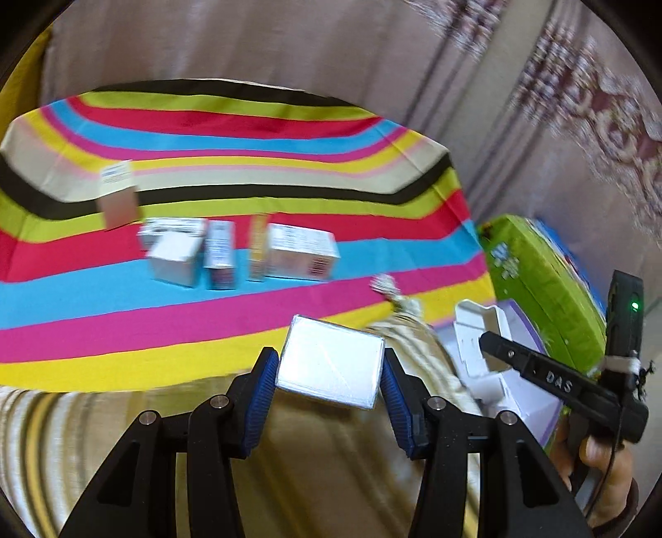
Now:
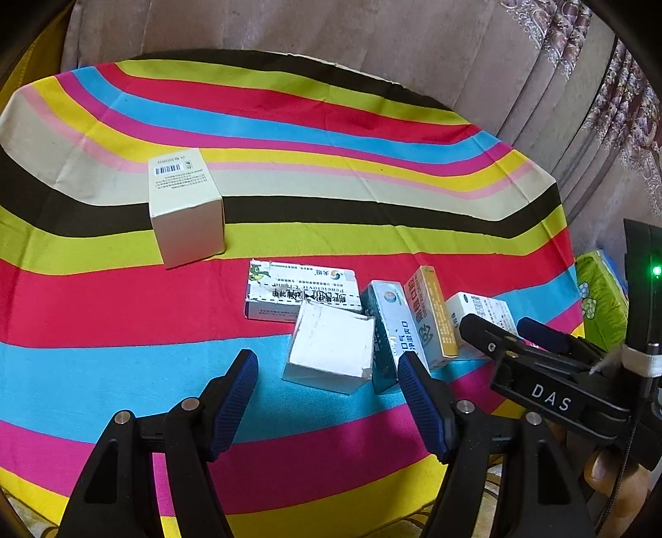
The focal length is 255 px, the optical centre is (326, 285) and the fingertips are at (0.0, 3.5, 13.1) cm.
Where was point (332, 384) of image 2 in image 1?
[173, 274]
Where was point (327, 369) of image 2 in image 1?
[164, 258]
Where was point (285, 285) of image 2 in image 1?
[161, 226]
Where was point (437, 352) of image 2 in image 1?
[249, 259]
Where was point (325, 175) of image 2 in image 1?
[220, 170]
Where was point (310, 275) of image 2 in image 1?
[176, 222]
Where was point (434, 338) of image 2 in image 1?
[248, 250]
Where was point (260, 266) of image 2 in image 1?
[152, 220]
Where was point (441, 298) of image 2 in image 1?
[264, 230]
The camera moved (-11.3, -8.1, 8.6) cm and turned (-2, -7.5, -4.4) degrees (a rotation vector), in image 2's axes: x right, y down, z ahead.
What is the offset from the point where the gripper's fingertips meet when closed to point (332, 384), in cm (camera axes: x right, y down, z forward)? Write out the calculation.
Match in image 1: (173, 274)
Lens distortion: too large to triangulate
Depth by eye ≈ 13.3 cm
Right of the camera ≈ 0.3 cm
Down from the camera ≈ 5.5 cm
From the fingertips = (right, down, depth) - fingertips = (0.3, 5.5, 13.3) - (0.0, 3.5, 13.1) = (0.3, 2.0, 0.2) cm
If I closed now, would that point be between the fingertips? no
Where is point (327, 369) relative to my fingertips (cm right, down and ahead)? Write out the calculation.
Match in image 1: (164, 258)
Lens distortion: too large to triangulate
Depth by eye ≈ 11.9 cm
Right of the camera ≈ 0.0 cm
Down from the camera ≈ 4.1 cm
From the fingertips = (right, down, depth) - fingertips = (0.0, 4.1, 11.9) - (0.0, 3.5, 13.1) = (0.0, 0.6, -1.2) cm
If I closed now, would that point be between the fingertips? yes
